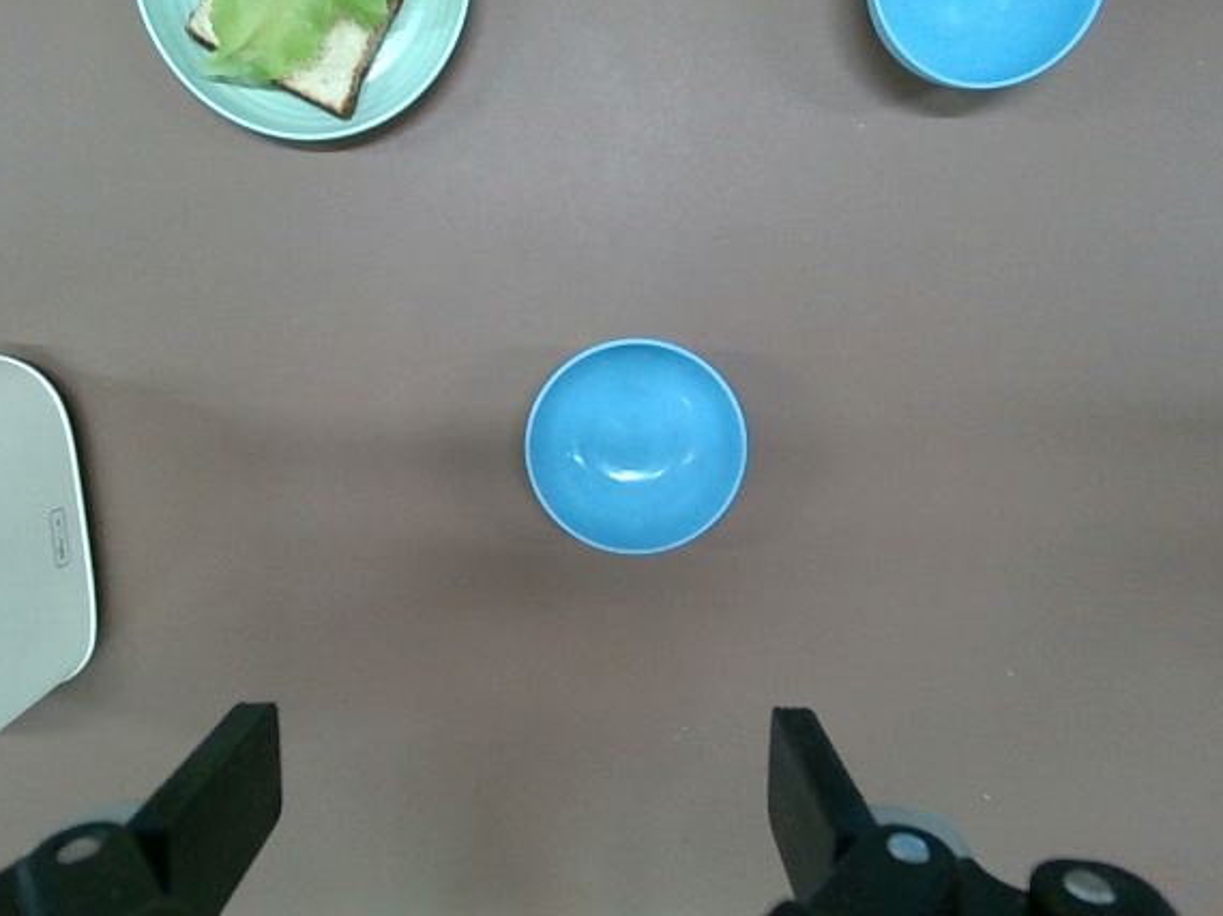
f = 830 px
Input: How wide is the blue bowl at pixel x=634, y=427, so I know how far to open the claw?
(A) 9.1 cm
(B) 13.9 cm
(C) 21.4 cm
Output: B
